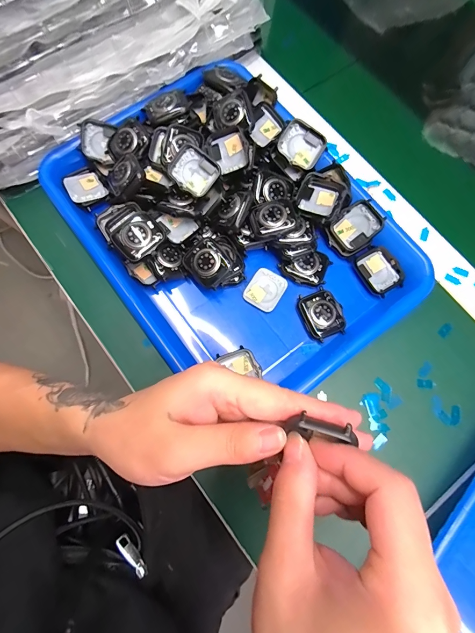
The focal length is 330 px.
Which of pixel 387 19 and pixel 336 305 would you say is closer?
pixel 336 305

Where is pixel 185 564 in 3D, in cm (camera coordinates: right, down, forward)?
(-5.8, 27.3, 35.9)

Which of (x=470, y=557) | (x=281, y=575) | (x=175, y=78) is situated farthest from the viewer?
(x=175, y=78)

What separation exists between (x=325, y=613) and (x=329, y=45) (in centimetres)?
144.5

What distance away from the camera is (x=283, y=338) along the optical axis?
0.31m

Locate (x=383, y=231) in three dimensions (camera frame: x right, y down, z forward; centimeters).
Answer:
(14.1, -8.2, 31.5)

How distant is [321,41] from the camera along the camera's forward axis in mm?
1064

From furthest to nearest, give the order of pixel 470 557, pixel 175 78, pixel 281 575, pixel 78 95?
pixel 175 78 → pixel 78 95 → pixel 470 557 → pixel 281 575

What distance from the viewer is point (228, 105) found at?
0.32 metres

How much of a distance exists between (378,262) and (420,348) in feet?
0.30

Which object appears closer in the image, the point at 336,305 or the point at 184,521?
the point at 336,305

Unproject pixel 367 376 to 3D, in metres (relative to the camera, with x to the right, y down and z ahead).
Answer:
(0.121, 0.056, 0.303)

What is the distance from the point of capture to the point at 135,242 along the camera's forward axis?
29.1 centimetres

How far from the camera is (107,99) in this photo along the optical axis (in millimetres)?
319

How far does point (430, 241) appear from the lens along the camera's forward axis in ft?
1.12

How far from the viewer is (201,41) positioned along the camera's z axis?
0.33m

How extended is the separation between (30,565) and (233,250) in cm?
32.0

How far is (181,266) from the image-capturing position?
12.25 inches

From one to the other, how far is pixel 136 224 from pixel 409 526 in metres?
0.28

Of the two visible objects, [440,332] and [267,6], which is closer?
[440,332]

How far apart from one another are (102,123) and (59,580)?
420 mm

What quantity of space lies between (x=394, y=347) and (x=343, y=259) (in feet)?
0.32

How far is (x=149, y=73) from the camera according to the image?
32.2 cm
